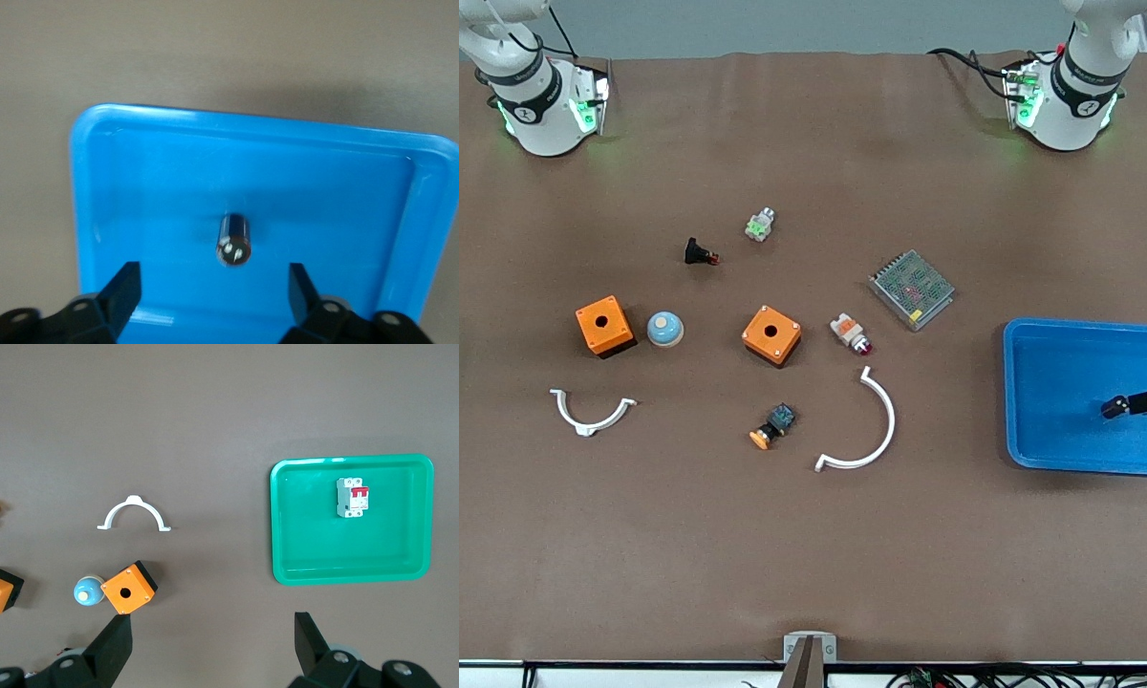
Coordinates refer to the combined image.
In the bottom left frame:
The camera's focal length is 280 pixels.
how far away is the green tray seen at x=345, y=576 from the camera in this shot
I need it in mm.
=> Roughly 585 millimetres.
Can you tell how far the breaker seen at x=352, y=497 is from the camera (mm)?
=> Roughly 523 millimetres.
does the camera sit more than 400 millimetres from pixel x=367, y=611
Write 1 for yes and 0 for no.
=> 1
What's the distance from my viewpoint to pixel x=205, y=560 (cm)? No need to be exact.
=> Roughly 61 centimetres.
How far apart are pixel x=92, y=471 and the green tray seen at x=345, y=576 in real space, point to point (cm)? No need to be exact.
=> Roughly 58 centimetres.
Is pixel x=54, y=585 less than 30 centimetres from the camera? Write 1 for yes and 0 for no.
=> 0
